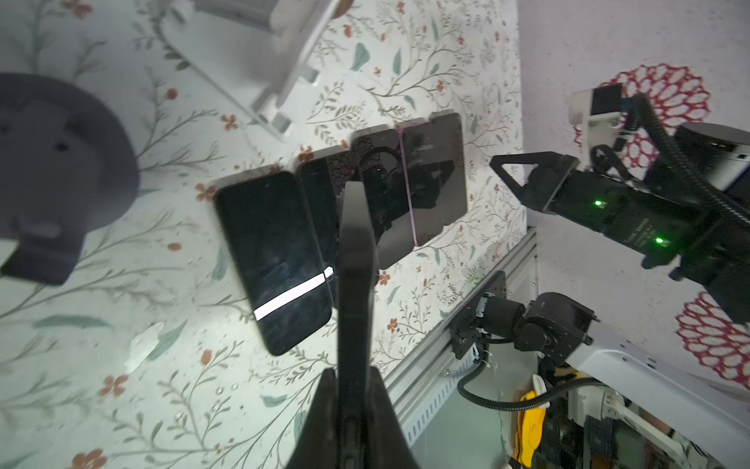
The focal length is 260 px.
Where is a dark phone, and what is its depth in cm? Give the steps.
Location: (261, 210)
Edge pixels: (251, 180), (309, 335)
Span in pixels = √((309 − 251)² + (335 − 180)²) = 165 px
Real span ≈ 14.5 cm
Distance = focal length × real span / span in pixels = 260 × 14.5 / 165 = 22.8 cm
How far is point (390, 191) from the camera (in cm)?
31.0
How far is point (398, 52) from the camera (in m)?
0.314
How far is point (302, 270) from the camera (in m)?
0.247
